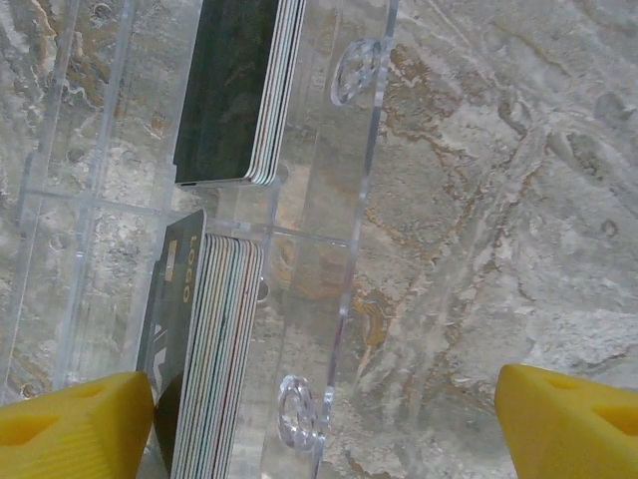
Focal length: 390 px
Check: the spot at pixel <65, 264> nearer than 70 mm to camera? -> No
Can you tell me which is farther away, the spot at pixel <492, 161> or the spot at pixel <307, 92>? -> The spot at pixel <492, 161>
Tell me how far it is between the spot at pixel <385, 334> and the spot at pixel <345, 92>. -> 128 mm
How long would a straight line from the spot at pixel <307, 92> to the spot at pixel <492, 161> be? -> 116 mm
